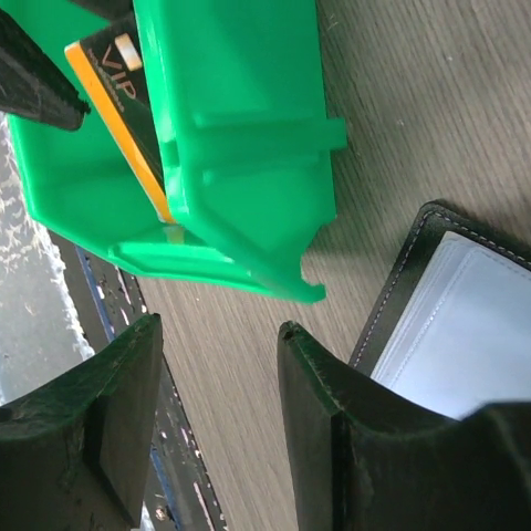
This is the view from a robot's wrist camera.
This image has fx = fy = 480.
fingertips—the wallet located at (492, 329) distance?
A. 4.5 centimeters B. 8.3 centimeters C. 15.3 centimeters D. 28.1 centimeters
B
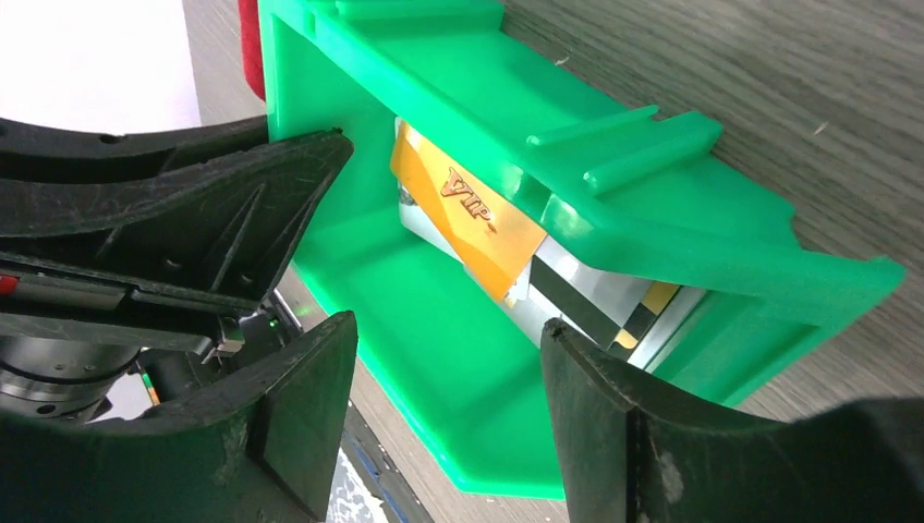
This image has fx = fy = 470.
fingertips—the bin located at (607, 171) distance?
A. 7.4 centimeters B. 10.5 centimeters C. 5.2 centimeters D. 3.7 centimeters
A
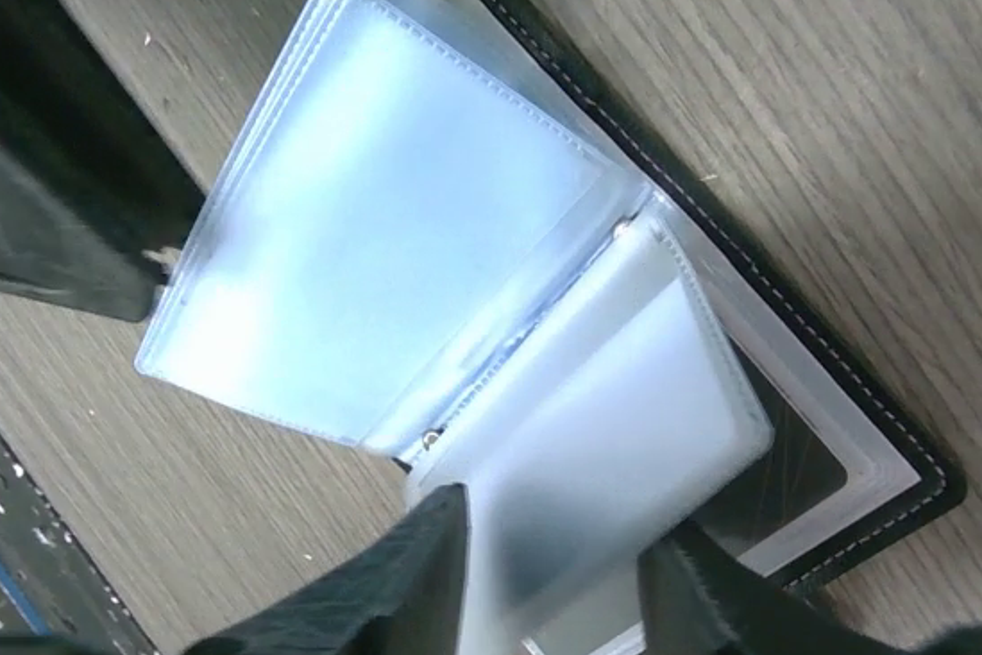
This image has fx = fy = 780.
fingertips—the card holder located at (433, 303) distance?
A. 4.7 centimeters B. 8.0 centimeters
A
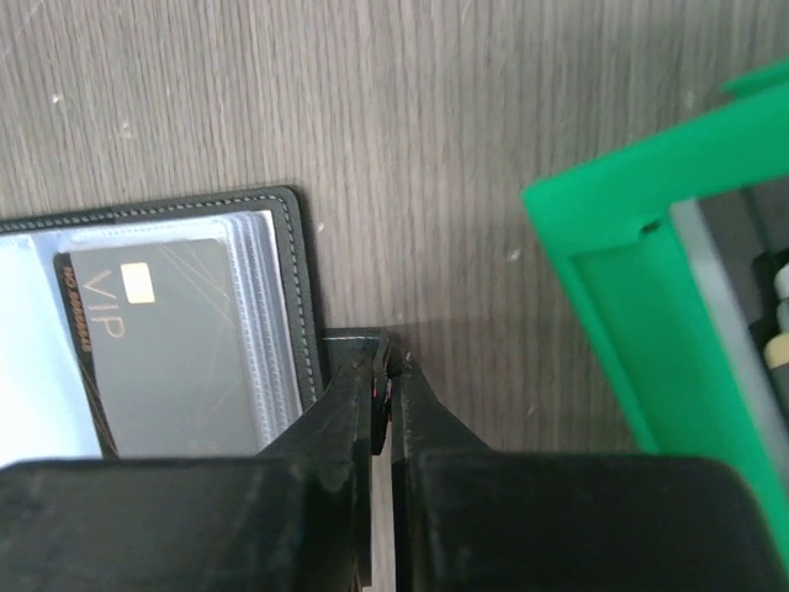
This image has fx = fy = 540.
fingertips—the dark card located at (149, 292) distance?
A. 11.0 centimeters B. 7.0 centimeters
B
